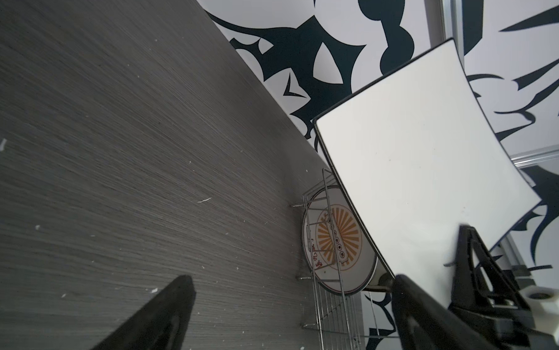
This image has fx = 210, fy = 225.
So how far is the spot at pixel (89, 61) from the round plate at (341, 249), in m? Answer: approximately 0.464 m
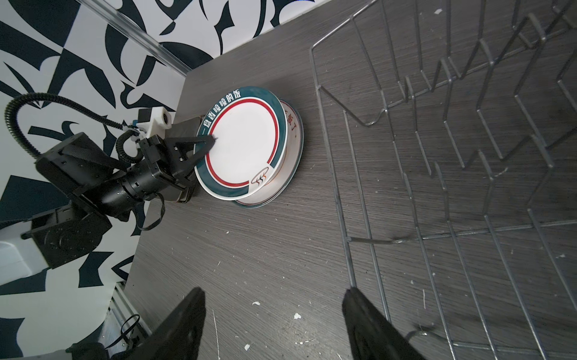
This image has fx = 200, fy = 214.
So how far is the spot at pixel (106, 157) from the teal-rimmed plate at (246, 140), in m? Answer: approximately 0.210 m
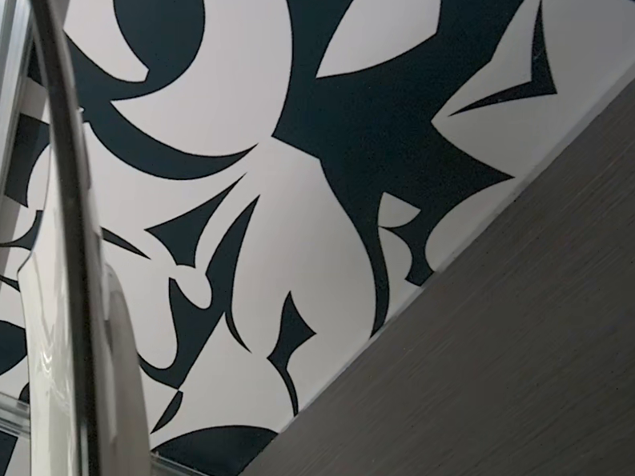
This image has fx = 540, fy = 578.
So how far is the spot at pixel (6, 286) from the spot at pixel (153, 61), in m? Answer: approximately 0.302 m
